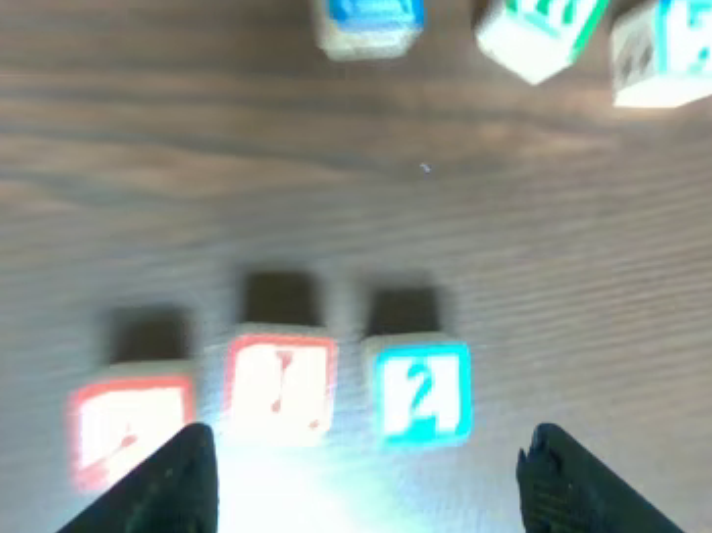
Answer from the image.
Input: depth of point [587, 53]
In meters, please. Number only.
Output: 0.239
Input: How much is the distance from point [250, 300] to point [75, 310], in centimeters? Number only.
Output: 5.7
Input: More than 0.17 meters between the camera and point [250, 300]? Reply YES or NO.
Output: YES
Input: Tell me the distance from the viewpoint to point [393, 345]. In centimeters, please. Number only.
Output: 22.5
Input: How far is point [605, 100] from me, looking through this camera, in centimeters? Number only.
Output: 24.1
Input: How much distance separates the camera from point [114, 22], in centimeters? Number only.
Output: 21.2
